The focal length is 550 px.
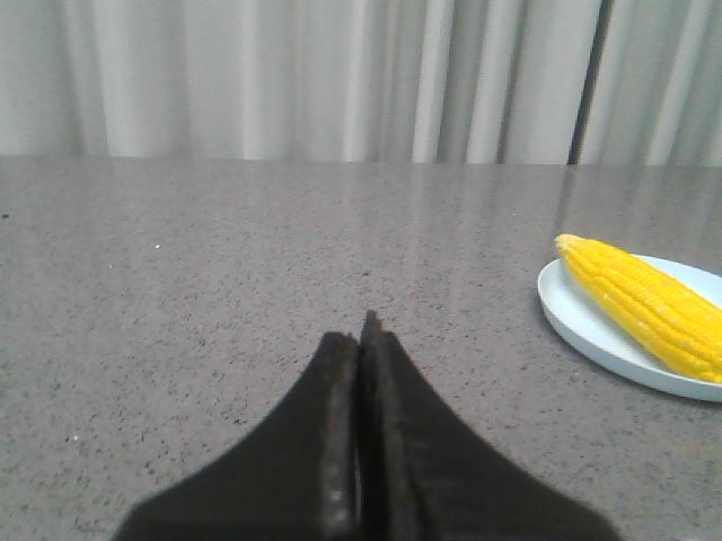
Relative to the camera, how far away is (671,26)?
79.8 cm

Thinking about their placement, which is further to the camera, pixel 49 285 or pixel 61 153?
pixel 61 153

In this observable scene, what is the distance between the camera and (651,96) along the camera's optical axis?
84.0 cm

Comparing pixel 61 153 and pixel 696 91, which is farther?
pixel 696 91

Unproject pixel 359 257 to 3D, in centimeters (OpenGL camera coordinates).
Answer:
(-0.3, -1.1, -50.4)

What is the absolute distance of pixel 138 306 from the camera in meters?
0.409

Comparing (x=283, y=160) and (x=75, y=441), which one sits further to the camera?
(x=283, y=160)

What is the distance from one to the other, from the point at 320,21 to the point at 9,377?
1.847ft

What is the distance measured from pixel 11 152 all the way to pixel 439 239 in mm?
564

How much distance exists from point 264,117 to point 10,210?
0.323m

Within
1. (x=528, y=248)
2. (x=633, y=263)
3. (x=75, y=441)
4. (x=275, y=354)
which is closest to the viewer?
(x=75, y=441)

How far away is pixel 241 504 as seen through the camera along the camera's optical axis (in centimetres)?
5.9

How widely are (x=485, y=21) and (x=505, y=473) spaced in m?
0.770

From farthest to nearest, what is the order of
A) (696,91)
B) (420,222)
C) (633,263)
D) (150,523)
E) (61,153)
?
1. (696,91)
2. (61,153)
3. (420,222)
4. (633,263)
5. (150,523)

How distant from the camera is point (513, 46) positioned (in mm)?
773

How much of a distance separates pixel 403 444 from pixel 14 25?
776mm

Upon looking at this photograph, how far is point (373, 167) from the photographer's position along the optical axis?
769 mm

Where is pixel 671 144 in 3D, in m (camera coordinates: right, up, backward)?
(0.477, 0.155, -0.859)

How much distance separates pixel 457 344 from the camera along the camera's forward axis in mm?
387

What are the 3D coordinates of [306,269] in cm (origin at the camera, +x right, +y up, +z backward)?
(-4.8, -2.1, -47.5)

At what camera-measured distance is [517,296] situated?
1.488 ft

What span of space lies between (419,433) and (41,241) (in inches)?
20.11

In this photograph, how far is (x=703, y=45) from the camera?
31.94 inches
